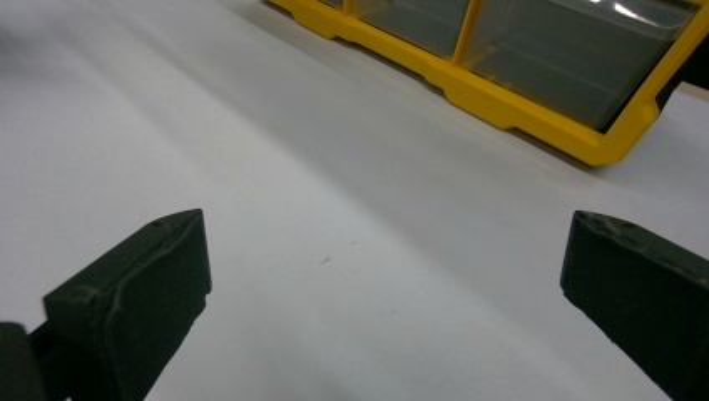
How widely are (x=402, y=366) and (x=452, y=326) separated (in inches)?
1.25

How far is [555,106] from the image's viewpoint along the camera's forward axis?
25.5cm

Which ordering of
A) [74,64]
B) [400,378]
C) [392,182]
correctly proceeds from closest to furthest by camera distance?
[400,378] < [392,182] < [74,64]

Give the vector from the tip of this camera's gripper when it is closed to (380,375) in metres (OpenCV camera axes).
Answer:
(0.002, 0.067, 0.041)

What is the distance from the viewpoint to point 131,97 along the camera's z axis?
0.879 ft

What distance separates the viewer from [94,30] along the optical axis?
0.330 meters

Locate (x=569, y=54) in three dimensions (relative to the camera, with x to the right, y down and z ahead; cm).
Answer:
(14.0, -9.4, 23.4)

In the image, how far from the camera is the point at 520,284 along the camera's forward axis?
0.620 ft

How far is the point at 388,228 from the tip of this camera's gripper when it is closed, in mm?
95

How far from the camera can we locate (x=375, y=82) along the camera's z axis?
1.027 ft

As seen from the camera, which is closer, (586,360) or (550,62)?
(586,360)

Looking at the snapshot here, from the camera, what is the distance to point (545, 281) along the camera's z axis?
192mm

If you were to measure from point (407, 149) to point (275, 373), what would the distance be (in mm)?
166

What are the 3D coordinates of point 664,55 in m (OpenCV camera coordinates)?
(0.172, -0.080, 0.200)

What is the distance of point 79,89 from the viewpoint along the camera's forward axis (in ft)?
0.880

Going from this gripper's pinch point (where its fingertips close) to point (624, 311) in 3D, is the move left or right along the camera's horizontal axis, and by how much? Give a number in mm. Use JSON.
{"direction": "right", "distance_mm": 46}

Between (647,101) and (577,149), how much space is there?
4.7 centimetres

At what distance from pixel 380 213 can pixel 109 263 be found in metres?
0.162

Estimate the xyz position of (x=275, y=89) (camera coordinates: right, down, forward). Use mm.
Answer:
(-63, -89, 293)

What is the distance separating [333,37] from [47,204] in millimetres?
270

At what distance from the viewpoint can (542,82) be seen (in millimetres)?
254

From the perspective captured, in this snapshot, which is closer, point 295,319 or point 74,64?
point 295,319

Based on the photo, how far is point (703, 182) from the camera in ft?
0.852

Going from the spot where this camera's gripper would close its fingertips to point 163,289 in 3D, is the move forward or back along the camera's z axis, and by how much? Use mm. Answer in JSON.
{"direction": "back", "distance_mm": 45}

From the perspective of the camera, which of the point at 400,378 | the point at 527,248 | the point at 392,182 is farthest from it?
the point at 392,182

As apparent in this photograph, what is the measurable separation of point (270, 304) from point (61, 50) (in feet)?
0.986

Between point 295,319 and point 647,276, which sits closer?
point 647,276
